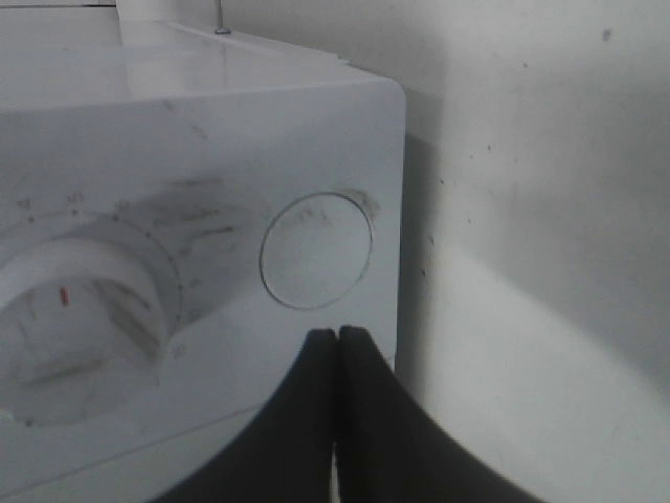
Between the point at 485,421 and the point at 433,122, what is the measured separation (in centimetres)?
9.9

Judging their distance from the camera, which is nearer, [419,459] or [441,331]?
[419,459]

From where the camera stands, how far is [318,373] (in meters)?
0.094

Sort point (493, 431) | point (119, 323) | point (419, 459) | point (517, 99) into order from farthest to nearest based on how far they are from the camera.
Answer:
1. point (493, 431)
2. point (517, 99)
3. point (119, 323)
4. point (419, 459)

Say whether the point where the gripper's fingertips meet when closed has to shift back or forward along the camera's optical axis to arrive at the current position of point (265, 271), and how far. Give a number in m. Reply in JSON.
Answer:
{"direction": "forward", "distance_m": 0.025}

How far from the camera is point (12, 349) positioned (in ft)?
0.347

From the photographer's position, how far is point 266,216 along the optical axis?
0.140 meters

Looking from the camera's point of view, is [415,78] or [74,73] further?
[415,78]

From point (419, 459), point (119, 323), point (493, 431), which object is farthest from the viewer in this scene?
point (493, 431)

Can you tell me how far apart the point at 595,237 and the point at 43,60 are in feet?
0.537

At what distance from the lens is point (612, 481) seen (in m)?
0.130

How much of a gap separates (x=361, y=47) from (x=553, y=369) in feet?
0.432

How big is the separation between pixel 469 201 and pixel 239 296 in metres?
0.074

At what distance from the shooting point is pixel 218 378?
0.496 feet

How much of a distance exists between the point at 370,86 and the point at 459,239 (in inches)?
2.25

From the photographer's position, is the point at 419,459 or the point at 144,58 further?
the point at 144,58

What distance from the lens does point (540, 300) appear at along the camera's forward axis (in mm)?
140

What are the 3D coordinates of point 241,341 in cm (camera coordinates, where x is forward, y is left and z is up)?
(15.0, 2.7, -3.1)

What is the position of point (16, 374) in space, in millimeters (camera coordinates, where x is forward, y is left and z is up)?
(108, 65, -29)

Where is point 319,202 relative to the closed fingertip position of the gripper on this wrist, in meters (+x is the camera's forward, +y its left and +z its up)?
(0.026, 0.004, 0.039)

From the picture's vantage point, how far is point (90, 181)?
0.117m

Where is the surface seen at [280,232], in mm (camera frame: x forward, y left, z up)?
(144, 15, 0)

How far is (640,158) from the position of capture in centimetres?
10.9

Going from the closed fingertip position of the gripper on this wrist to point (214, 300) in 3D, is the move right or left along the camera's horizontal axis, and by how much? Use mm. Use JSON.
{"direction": "left", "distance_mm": 33}

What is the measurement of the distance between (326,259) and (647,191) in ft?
0.270

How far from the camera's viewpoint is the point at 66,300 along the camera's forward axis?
0.351ft

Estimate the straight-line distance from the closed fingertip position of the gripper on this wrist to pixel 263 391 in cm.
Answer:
4.9
